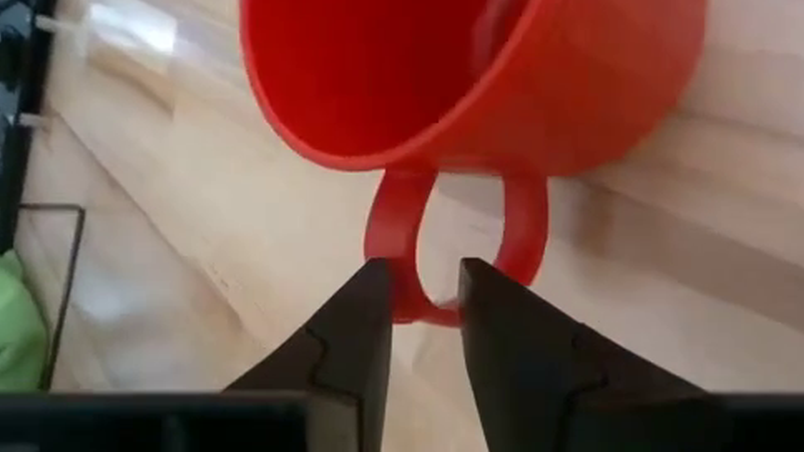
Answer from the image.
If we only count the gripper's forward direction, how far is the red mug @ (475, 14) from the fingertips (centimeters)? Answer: I'd say 8.2cm.
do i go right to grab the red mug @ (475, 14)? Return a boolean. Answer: true
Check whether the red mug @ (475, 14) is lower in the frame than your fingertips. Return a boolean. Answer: False.
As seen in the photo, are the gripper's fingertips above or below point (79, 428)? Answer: In the photo, the gripper's fingertips are above point (79, 428).
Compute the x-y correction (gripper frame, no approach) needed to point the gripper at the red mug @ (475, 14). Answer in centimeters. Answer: It's 1.9cm right and 4.7cm up in the gripper's frame.
